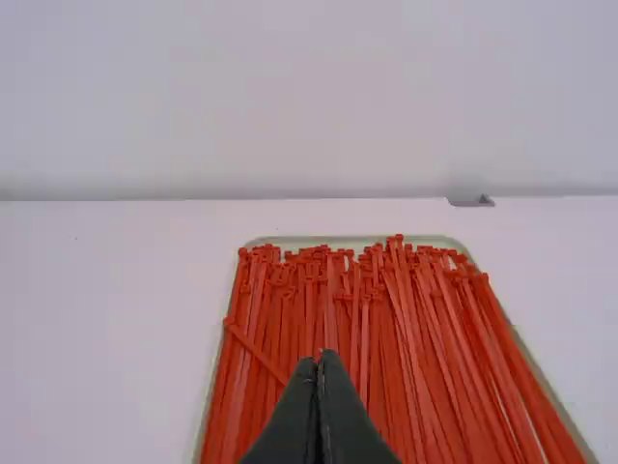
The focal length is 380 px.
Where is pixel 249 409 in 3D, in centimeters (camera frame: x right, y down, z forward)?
(-4.9, 12.6, 27.2)

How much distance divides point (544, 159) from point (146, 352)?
0.600m

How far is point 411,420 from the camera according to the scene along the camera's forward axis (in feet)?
0.868

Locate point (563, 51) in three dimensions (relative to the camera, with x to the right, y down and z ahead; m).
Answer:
(0.330, -0.246, 0.500)

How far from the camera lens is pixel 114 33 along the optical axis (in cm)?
46.5

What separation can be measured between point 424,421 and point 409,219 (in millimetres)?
302

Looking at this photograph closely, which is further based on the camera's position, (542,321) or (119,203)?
(119,203)

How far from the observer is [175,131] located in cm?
53.4

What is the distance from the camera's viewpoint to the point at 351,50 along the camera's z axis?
0.491 metres

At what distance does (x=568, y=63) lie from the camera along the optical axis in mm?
507

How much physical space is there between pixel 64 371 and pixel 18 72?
40.8cm

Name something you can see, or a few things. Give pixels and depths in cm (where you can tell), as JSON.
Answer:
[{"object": "red cable ties", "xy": [386, 320]}, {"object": "tray", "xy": [210, 399], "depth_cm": 28.3}]

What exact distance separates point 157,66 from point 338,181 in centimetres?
29.3

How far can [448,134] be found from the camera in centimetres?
55.3

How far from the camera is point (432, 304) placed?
1.196 feet

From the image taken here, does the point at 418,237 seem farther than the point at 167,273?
Yes

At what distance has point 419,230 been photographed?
1.629 ft

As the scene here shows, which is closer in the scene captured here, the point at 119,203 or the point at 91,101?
the point at 91,101
